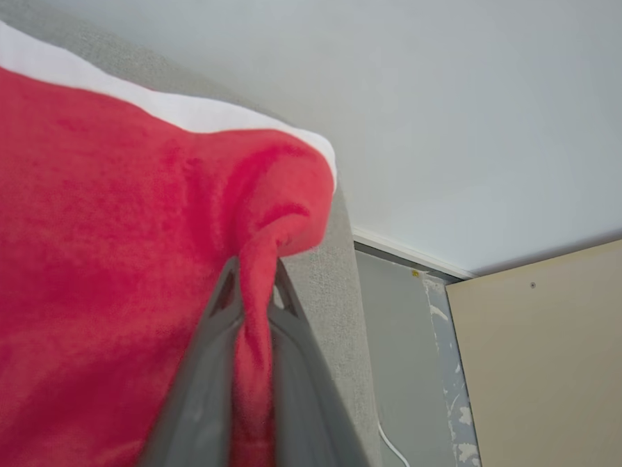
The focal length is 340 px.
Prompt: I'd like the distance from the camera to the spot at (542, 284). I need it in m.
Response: 0.864 m

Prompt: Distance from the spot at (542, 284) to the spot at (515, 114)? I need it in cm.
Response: 56.2 cm

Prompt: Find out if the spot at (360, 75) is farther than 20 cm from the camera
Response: Yes

